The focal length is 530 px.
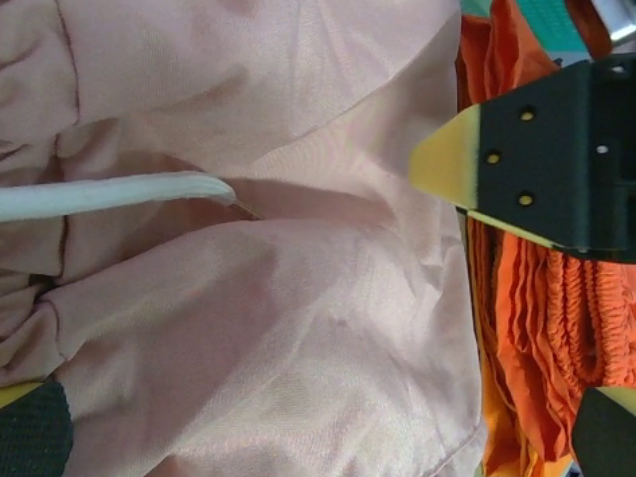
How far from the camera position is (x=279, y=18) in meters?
0.17

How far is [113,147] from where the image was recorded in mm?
149

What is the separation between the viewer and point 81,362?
134 mm

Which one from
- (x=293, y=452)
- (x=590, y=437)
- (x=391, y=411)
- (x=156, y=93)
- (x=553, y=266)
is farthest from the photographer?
(x=553, y=266)

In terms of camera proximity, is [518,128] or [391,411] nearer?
[518,128]

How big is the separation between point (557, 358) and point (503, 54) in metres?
0.18

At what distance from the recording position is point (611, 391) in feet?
0.28

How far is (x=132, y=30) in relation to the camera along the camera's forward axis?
0.451ft

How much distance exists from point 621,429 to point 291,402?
103 millimetres

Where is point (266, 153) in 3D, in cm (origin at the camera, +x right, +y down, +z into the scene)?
(-1.8, -3.0, 18.3)

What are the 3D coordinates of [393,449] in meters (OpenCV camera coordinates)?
(0.028, 0.078, 0.199)

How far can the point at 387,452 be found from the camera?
0.20 meters

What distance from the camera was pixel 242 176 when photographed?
18.0 cm

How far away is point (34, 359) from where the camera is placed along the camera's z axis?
4.84 inches

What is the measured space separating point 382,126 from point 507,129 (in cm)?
6.5

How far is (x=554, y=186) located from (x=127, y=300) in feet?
0.43

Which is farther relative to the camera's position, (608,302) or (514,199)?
(608,302)

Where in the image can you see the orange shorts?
(554, 309)
